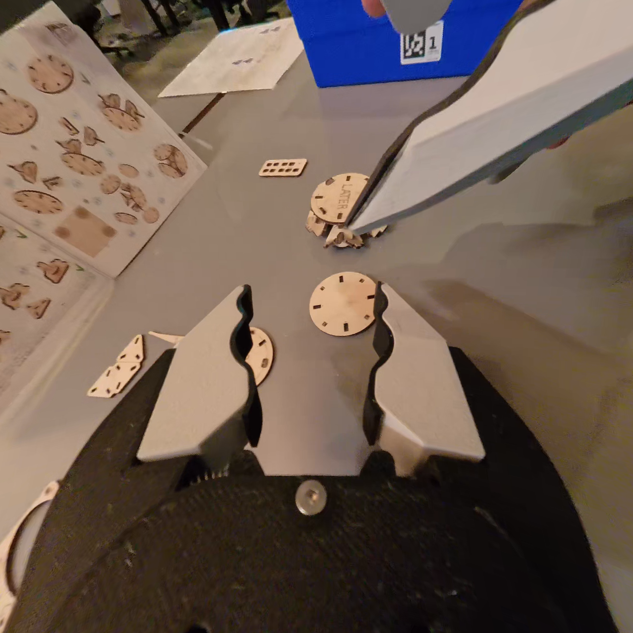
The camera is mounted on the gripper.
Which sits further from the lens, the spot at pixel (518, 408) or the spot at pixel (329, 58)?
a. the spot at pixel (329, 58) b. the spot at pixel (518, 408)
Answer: a
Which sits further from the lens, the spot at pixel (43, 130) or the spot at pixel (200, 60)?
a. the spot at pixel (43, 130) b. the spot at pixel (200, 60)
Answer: b
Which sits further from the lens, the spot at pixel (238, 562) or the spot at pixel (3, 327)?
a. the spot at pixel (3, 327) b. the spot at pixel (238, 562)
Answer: a
